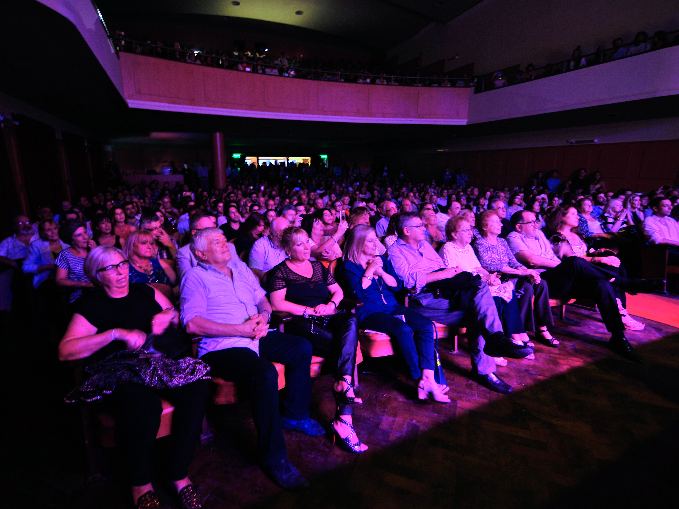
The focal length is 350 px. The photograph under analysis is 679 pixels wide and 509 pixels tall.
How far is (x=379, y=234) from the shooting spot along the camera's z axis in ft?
13.8

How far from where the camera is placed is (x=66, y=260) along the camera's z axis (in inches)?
98.2

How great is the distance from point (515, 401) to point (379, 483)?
1.15 m

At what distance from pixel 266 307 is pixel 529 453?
1609 millimetres

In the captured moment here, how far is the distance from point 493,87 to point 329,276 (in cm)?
1048

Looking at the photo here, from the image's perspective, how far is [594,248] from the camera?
4.10 m

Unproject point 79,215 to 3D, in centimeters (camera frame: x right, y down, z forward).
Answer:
(-318, -47, 416)

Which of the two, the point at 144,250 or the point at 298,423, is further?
the point at 144,250

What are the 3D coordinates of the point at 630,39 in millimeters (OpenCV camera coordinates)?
(7319, -5425, 9120)

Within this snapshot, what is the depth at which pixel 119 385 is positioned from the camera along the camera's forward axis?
1474 mm

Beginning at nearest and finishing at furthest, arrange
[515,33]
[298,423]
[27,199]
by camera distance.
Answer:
[298,423] → [27,199] → [515,33]

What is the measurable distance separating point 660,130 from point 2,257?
44.3ft

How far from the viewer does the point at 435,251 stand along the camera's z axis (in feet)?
9.49

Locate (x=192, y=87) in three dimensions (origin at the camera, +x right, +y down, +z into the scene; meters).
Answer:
(-3.62, -4.10, 8.45)

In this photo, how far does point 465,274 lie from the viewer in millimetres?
2509

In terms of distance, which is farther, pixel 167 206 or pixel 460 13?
pixel 460 13

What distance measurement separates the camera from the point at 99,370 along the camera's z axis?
1.50 m

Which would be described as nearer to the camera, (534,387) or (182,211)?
(534,387)

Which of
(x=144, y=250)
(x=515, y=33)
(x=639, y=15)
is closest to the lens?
(x=144, y=250)

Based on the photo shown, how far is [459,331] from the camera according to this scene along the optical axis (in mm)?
2593

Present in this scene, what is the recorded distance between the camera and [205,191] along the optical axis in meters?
11.3

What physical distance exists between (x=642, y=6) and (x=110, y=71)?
1205 cm

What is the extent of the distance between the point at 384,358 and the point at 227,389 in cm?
147
